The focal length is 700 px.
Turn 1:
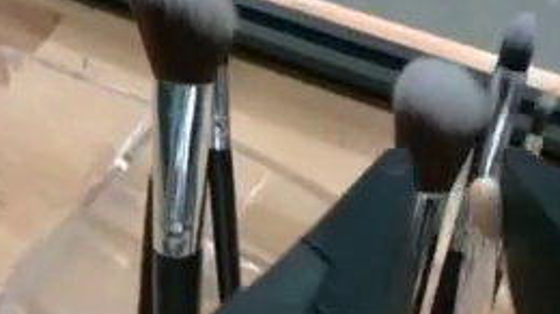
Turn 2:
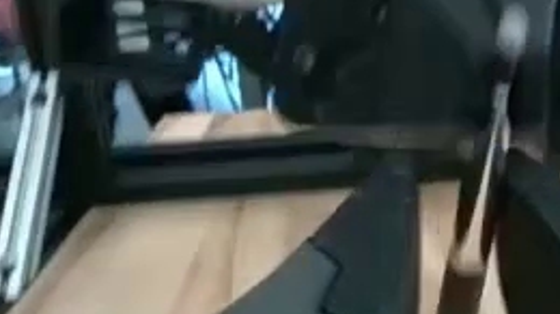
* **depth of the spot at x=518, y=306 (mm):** 91
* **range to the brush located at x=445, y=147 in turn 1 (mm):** 127
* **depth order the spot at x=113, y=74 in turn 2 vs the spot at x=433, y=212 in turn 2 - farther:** spot at x=433, y=212 in turn 2
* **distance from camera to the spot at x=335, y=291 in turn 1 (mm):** 66
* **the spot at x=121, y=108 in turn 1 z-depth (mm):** 290
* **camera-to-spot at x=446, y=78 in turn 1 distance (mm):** 127
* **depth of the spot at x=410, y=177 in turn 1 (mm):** 93
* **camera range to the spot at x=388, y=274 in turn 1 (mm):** 69
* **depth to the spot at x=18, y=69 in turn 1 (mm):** 306
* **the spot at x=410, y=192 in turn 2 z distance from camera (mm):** 87
